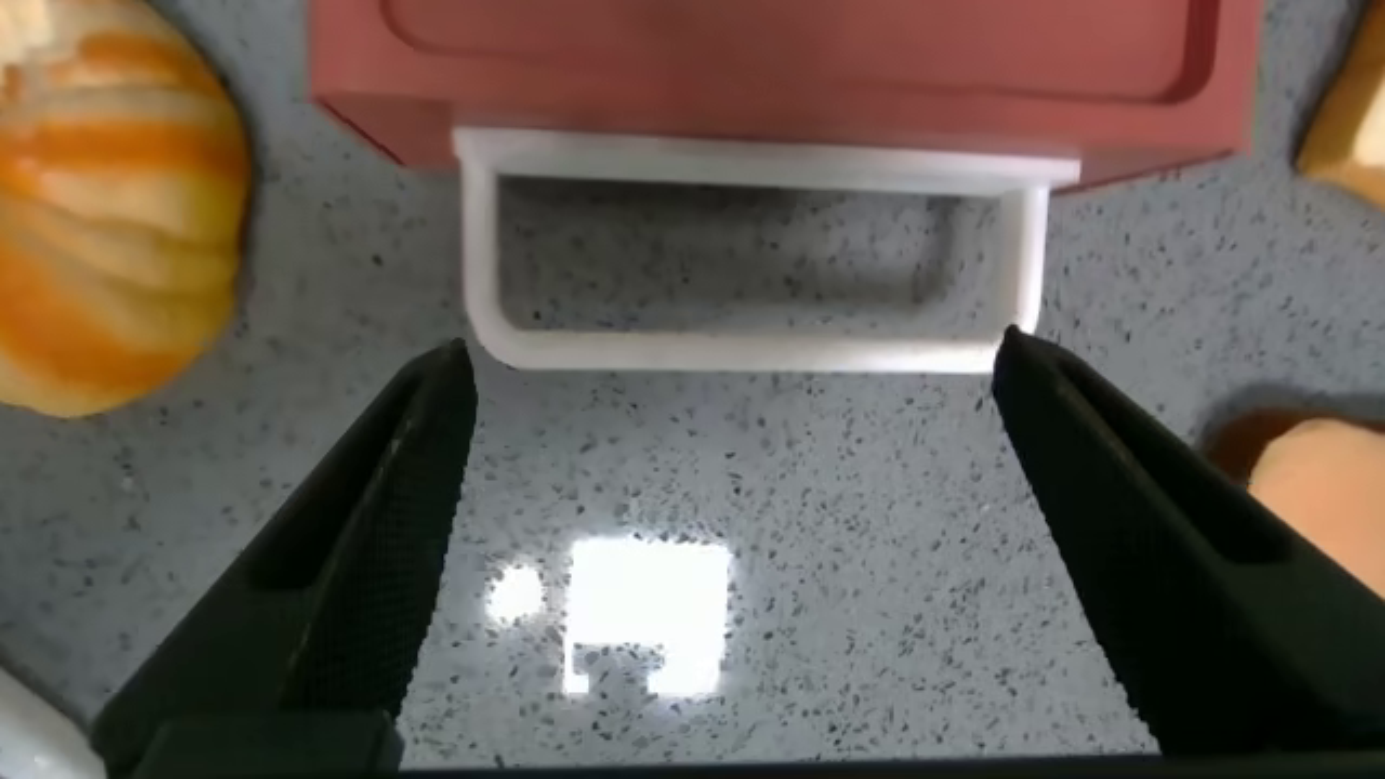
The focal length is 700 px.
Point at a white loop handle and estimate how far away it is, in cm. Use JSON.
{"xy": [503, 152], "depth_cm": 15.5}
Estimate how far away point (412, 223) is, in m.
0.20
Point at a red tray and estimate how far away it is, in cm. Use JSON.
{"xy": [1109, 83], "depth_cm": 14.8}
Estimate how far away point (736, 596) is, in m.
0.23
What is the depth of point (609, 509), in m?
0.22
